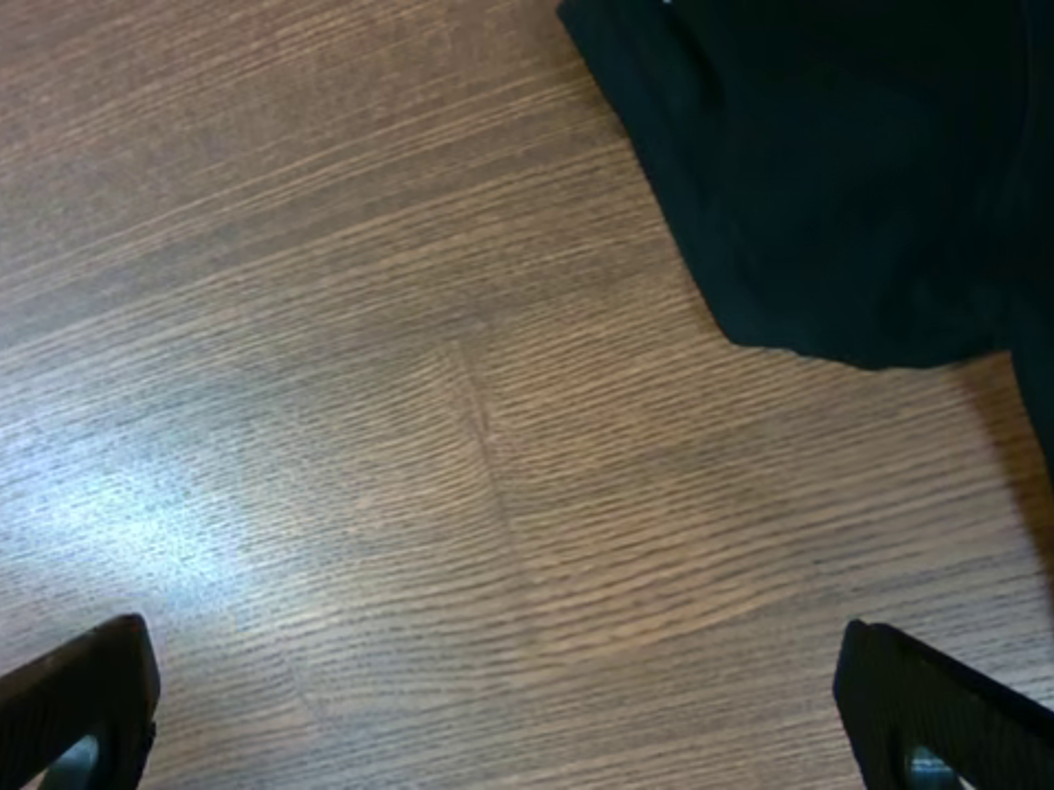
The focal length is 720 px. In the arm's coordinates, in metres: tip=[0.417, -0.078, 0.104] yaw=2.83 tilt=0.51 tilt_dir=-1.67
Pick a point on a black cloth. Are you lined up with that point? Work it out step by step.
Black cloth: at (921, 161)
Where the gripper would land: (559, 539)
Error right in the picture ≈ 0.095 m
Error up in the picture ≈ 0.101 m
Picture right, in the arm's axes = (cos(yaw), sin(yaw)) = (cos(2.83), sin(2.83)) = (-0.952, 0.307)
Picture up, in the arm's axes = (-sin(yaw), cos(yaw)) = (-0.307, -0.952)
Move = error right × picture right + error up × picture up = 0.095 × (-0.952, 0.307) + 0.101 × (-0.307, -0.952) = (-0.121, -0.067) m
Target = tip + move = (0.417, -0.078) + (-0.121, -0.067) = (0.296, -0.145) m
Length of the move = √((-0.121)² + (-0.067)²) = 0.138 m
Lined up (within 0.02 m)? 0.138 ≥ 0.02, so no
